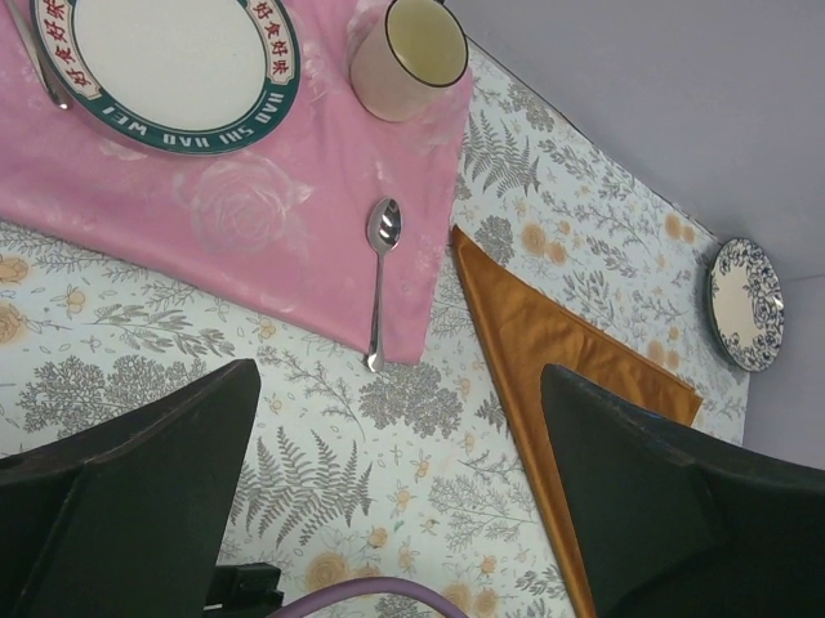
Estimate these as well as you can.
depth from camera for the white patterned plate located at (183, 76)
around 41.8 centimetres
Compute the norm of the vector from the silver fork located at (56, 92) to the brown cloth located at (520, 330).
around 48.3 centimetres
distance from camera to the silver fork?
around 37.2 centimetres
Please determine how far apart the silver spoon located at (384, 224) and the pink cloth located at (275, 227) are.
around 10.4 centimetres
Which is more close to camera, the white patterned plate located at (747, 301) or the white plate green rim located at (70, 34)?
the white plate green rim
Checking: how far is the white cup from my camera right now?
around 47.6 centimetres
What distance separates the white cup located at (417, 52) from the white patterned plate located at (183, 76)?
around 21.1 centimetres
